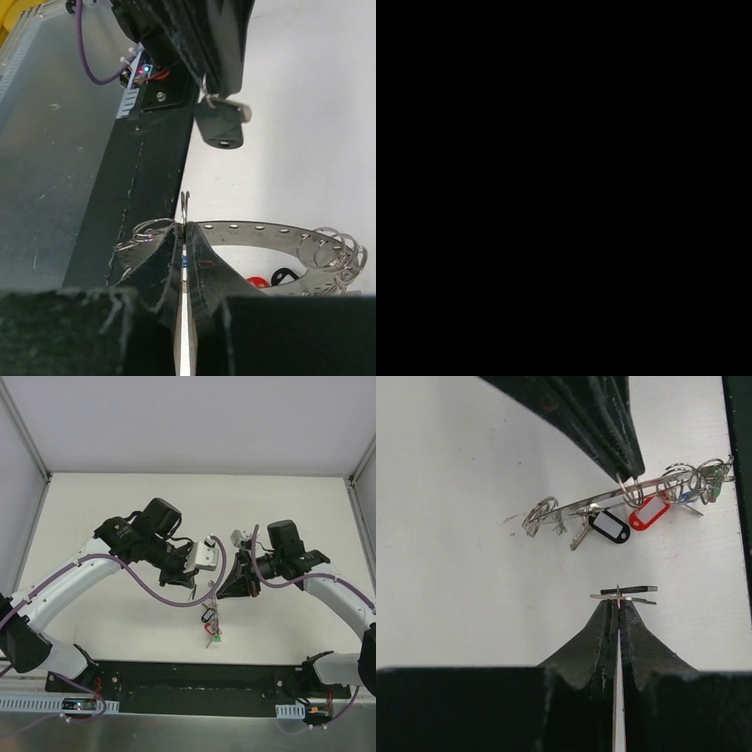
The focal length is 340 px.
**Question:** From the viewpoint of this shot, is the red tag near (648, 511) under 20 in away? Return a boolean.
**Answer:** True

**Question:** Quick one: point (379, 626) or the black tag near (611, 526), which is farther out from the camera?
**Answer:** Point (379, 626).

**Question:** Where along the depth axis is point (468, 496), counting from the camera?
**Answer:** About 14.6 in.

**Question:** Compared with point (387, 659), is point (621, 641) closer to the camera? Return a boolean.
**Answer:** True

